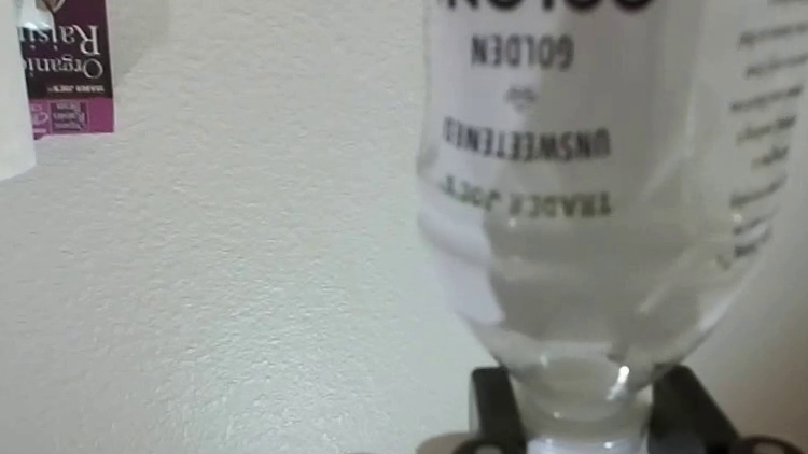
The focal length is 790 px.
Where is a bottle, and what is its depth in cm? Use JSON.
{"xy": [618, 57], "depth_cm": 11.4}
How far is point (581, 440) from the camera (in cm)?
15.5
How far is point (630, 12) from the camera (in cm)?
11.1
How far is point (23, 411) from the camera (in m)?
1.07
